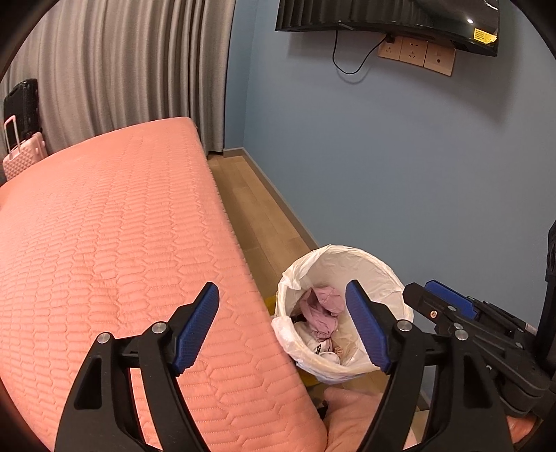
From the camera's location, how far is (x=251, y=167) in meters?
1.60

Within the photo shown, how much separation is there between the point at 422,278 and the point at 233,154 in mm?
1653

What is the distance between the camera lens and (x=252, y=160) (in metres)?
1.57

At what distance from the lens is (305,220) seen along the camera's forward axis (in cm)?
111.1

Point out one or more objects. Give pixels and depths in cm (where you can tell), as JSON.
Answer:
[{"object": "crumpled pink cloth", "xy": [321, 302], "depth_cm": 43.0}, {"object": "pink suitcase", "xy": [24, 153]}, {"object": "white liner", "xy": [365, 253], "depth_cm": 41.4}, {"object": "TV", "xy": [386, 13]}, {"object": "salmon quilted cover", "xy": [115, 250], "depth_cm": 33.5}]

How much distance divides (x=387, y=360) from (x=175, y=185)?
1.907 feet

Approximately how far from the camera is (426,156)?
0.46m

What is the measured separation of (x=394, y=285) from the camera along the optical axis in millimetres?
374

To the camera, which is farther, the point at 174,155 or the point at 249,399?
the point at 174,155

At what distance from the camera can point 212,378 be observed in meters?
0.23

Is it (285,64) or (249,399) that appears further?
(285,64)

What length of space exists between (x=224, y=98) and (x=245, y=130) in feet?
1.06

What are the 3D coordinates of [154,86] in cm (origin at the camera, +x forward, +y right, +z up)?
(104.3, -88.6, 97.2)

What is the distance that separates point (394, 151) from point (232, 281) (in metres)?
0.57

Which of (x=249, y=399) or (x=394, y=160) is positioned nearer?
(x=249, y=399)

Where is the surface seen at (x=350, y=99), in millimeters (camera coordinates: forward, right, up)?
(632, 238, 446)

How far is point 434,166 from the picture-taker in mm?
445

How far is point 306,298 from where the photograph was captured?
1.446 ft
